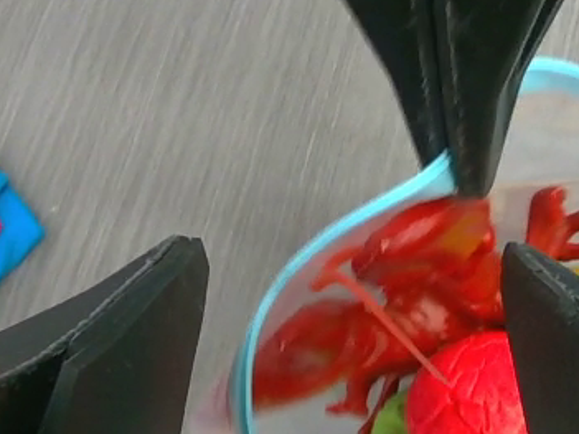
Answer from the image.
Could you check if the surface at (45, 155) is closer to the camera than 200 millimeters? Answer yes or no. No
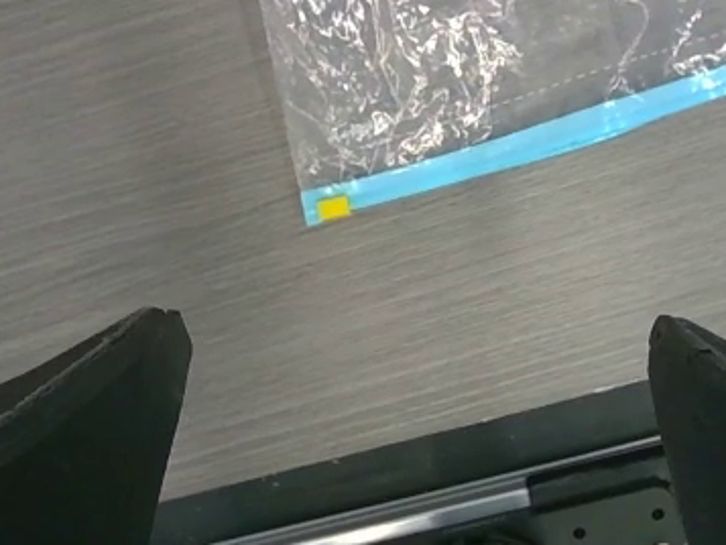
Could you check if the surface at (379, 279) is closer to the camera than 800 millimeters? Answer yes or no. Yes
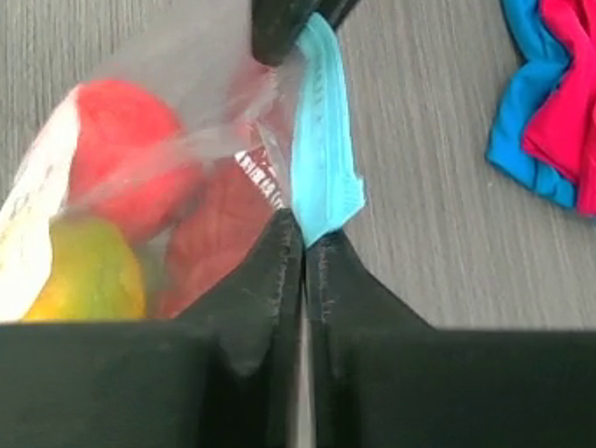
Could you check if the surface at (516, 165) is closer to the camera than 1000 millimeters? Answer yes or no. Yes
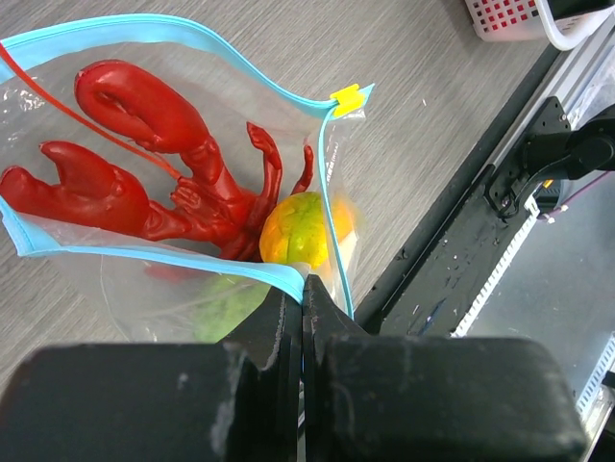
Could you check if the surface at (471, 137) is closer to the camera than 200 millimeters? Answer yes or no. No
